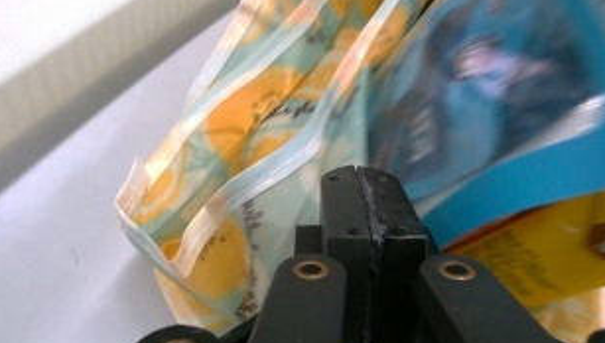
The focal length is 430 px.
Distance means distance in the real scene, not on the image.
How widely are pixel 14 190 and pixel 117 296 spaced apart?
5.5 centimetres

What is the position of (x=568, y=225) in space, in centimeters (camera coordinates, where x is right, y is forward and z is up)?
(8.6, 13.5, -1.8)

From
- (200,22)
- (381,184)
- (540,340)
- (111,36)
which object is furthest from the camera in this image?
(200,22)

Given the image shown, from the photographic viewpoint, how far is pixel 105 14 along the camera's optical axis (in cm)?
16.8

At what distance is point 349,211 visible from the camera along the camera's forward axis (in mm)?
86

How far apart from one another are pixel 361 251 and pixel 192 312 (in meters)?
0.07

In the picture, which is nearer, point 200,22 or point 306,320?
point 306,320

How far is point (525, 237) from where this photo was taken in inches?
5.73

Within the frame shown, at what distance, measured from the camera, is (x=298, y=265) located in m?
0.07

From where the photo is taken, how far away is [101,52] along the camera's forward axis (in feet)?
0.60

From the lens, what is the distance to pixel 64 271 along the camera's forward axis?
0.15 meters

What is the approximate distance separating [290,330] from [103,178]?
0.467 feet

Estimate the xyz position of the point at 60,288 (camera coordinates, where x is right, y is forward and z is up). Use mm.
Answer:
(-84, 148, -41)

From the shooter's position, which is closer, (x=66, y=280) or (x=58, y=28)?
(x=66, y=280)

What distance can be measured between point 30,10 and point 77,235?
11.0 cm

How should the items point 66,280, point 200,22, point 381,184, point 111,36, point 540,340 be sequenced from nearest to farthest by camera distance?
point 540,340 < point 381,184 < point 66,280 < point 111,36 < point 200,22

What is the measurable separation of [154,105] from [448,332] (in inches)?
6.90

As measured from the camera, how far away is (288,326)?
0.188 ft

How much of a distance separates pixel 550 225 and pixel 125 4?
0.18 m

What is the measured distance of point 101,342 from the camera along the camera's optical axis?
0.475 feet

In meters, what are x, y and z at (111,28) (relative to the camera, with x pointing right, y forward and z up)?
(-0.077, 0.177, 0.057)

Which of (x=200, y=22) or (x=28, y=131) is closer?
(x=28, y=131)

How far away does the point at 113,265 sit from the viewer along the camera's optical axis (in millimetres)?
159
